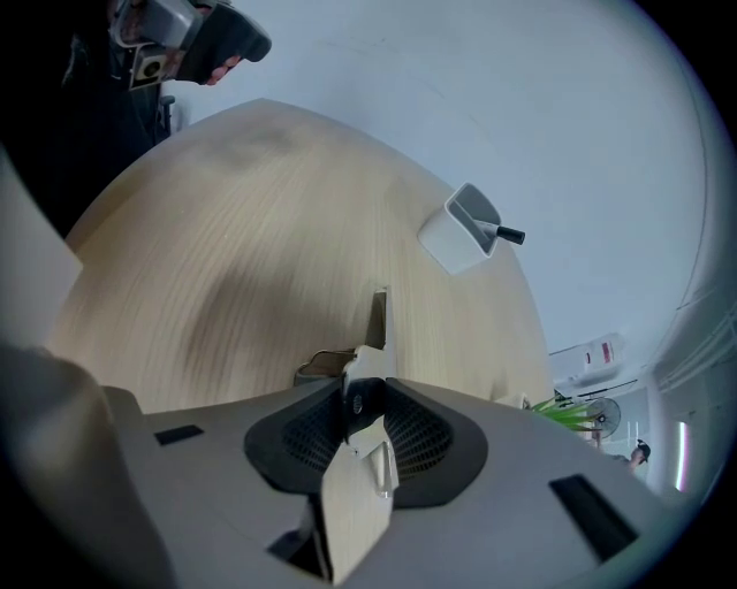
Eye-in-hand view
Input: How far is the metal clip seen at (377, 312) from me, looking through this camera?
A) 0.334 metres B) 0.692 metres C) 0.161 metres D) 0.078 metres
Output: C) 0.161 metres
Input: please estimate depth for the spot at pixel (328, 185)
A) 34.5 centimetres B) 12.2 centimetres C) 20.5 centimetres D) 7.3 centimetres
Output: C) 20.5 centimetres
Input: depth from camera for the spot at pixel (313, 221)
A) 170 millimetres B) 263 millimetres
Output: A) 170 millimetres
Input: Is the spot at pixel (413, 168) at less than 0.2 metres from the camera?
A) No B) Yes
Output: A) No
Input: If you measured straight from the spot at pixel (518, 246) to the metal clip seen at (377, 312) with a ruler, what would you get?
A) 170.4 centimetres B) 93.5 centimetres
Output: B) 93.5 centimetres
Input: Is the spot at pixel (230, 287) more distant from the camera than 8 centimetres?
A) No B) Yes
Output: B) Yes
